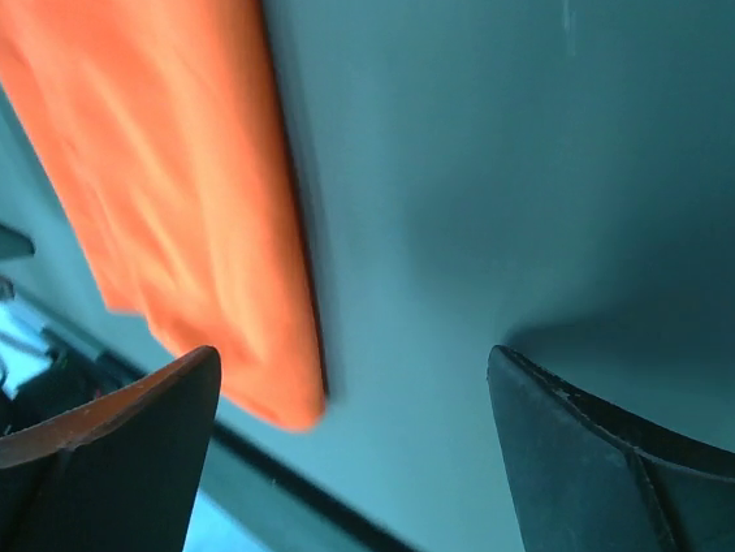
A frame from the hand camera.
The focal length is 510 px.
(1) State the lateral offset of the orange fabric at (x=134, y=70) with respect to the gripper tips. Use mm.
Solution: Left 79 millimetres
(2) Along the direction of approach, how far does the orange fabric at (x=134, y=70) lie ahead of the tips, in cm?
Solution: Roughly 9.5 centimetres
